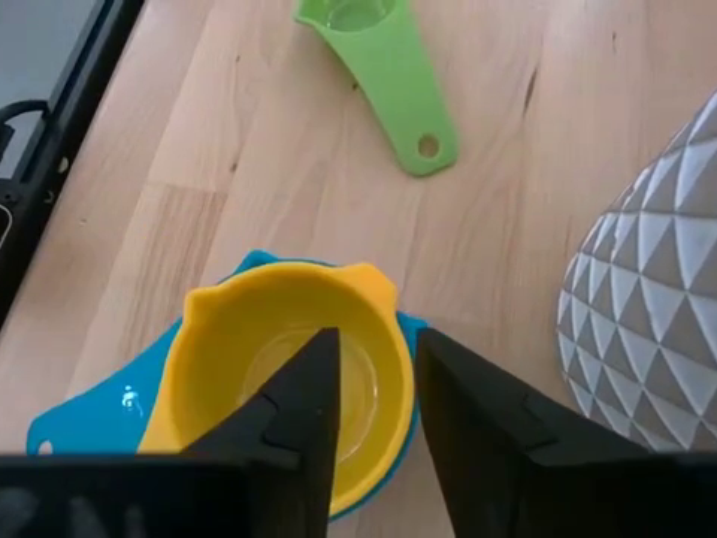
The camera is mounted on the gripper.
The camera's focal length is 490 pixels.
Tell me the distance between the camera and the yellow measuring cup @ (241, 336). A rough figure will do.
around 0.15 metres

depth of point (181, 239)
A rough figure will do.
around 0.23 metres

Seen from the camera, which is farther off, point (218, 248) or point (111, 36)?
point (111, 36)

Checking: how far is point (659, 401) from my camera right now? A rough figure will do.
around 0.12 metres

I want to know how far point (211, 186) is from the camera. A rough figure will do.
around 0.24 metres

Find the distance between point (469, 139) and the camera. A rough figure will do.
around 0.24 metres

From this vantage point, how far off is point (532, 208)? A rough figure will do.
around 0.22 metres

